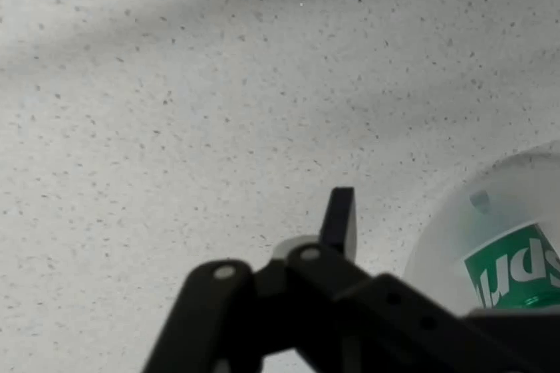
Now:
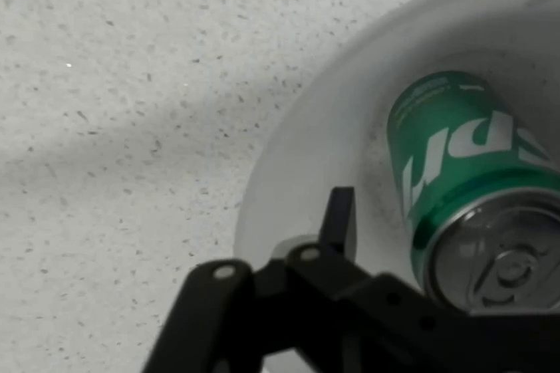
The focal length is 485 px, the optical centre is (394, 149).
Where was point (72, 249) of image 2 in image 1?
hidden
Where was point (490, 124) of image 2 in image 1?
[531, 254]
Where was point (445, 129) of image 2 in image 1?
[505, 256]
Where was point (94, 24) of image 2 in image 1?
[278, 189]
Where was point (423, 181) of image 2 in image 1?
[499, 292]
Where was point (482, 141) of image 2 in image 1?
[529, 270]
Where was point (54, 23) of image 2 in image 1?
[254, 191]
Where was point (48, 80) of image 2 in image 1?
[246, 221]
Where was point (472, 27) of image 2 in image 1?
[507, 166]
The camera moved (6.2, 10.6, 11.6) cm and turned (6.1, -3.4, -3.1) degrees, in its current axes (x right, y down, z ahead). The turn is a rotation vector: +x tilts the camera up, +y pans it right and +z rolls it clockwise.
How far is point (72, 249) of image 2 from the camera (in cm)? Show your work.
Same point in image 1: hidden, so can't triangulate
Depth ≈ 24.3 cm
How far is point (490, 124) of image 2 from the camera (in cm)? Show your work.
Same point in image 1: (531, 254)
Lens distortion: small
Without the rotation = (531, 254) rotated by (-6.1, 3.4, 3.1) degrees = (560, 321)
Shift in y = 321 − 124 = 197 px
Pixels from centre = 321 − 149 = 172 px
Depth = (focal length × move down − pixels from centre × move ahead) ÷ shift = (485 × 10.6 − 172 × 11.6) ÷ 197 = (5141 − 1995.2) ÷ 197 = 3145.8 ÷ 197 = 16.0 cm
